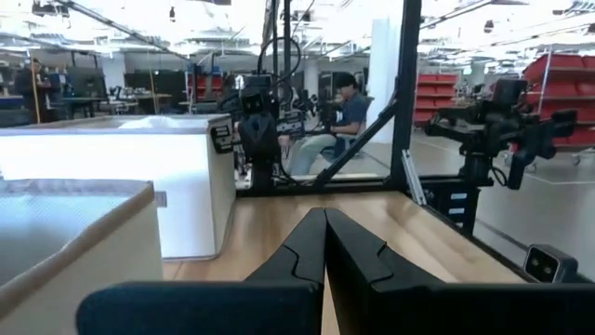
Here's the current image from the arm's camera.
The 3D distance between the surface at (458, 195) and the surface at (438, 206) comes to 67 millimeters.
Measured from the camera, the surface at (87, 180) is 194 millimeters away.
From where the picture was taken, the surface at (199, 235) is about 478 millimeters away.
Between the surface at (438, 206) and the surface at (297, 318), the one closer to the camera is the surface at (297, 318).
In camera coordinates, the surface at (392, 131) has a depth of 809 millimeters.
